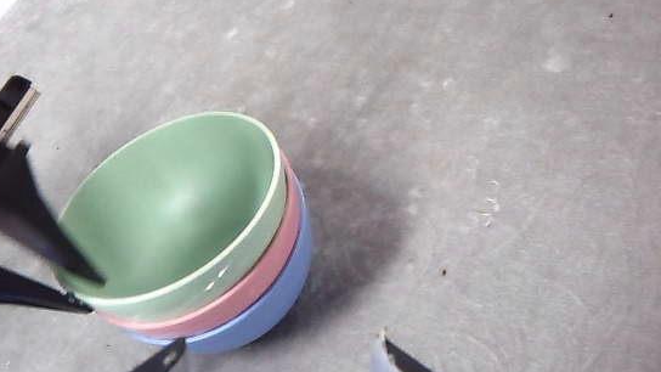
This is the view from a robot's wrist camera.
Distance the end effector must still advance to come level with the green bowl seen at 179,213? Around 26.7cm.
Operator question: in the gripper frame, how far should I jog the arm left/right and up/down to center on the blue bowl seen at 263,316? 1.0cm to the left, then 8.0cm down.
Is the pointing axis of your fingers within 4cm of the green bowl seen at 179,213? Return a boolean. False
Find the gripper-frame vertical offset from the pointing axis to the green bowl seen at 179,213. 5.1cm down.
